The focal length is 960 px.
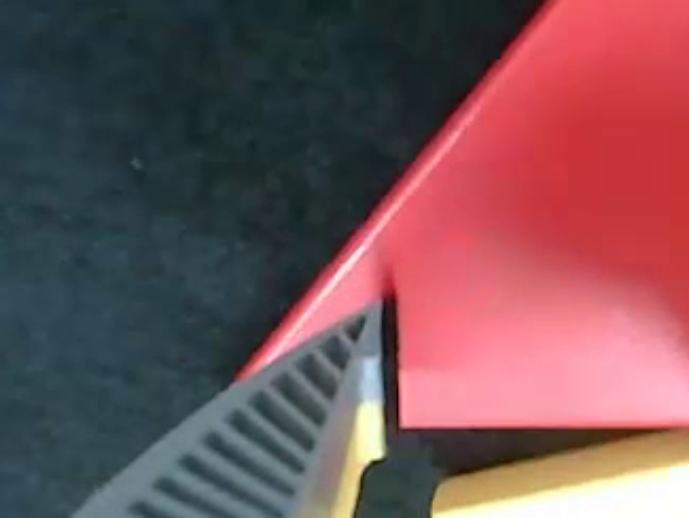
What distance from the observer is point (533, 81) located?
10.2 centimetres

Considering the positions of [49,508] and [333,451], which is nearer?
[333,451]

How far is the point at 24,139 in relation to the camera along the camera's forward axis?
0.124 m

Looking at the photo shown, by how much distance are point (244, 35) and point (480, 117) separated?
0.028 m

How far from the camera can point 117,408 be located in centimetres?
14.1

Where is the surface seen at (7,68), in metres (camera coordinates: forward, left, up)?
(0.120, 0.040, 0.023)

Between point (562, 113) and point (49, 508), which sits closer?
point (562, 113)

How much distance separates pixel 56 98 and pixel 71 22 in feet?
0.033

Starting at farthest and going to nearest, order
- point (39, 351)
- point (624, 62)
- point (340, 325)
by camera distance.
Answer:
1. point (39, 351)
2. point (340, 325)
3. point (624, 62)

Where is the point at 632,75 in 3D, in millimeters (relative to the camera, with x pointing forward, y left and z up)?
(99, -30, 19)

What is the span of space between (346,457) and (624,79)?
0.052m

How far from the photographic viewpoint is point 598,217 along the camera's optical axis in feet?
0.344

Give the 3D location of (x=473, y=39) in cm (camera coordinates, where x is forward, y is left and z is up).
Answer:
(10.3, -1.4, 2.4)

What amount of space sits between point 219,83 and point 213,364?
1.56 inches

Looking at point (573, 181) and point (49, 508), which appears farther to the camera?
point (49, 508)

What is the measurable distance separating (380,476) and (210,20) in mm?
65

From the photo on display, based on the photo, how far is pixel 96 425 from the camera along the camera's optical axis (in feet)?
0.472

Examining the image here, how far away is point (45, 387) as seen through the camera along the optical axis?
0.469ft

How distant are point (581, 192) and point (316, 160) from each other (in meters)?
0.032

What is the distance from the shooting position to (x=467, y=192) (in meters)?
0.109

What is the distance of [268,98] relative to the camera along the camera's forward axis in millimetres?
113

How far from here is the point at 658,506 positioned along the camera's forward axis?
119 mm

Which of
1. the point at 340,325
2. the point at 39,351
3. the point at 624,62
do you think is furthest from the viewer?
the point at 39,351
